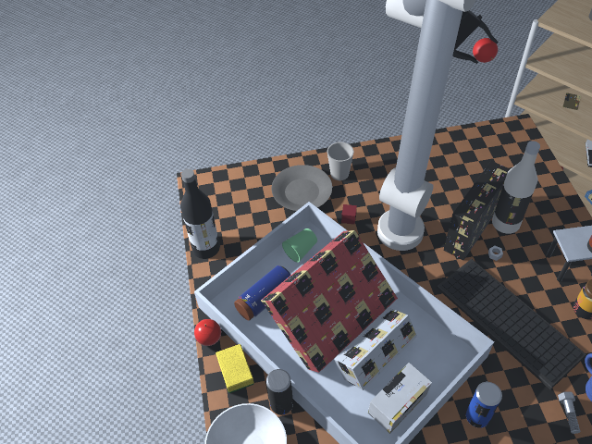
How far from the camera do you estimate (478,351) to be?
1550mm

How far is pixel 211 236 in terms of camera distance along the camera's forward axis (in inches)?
66.73

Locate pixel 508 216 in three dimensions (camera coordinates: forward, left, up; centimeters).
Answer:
(171.8, -56.0, 1.3)

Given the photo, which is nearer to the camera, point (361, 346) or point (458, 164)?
point (361, 346)

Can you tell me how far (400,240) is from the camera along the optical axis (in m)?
1.73

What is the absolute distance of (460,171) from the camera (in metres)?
1.91

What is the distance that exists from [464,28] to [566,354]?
0.82m

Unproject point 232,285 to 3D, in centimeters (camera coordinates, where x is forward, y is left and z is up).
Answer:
(169.7, 16.5, -16.5)

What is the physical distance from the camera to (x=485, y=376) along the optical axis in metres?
1.52

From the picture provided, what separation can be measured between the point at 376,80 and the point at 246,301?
2.13 m

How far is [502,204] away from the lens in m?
1.71

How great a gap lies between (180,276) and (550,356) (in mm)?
1607

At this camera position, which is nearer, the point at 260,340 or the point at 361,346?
the point at 361,346

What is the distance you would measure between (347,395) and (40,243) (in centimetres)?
185.2

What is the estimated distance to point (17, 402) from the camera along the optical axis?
2400 millimetres

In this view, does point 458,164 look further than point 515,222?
Yes

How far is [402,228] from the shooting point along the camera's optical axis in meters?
1.71

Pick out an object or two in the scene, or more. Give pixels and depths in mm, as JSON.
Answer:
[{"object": "keyboard", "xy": [511, 323], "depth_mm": 1585}, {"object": "can", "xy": [279, 391], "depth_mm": 1379}]
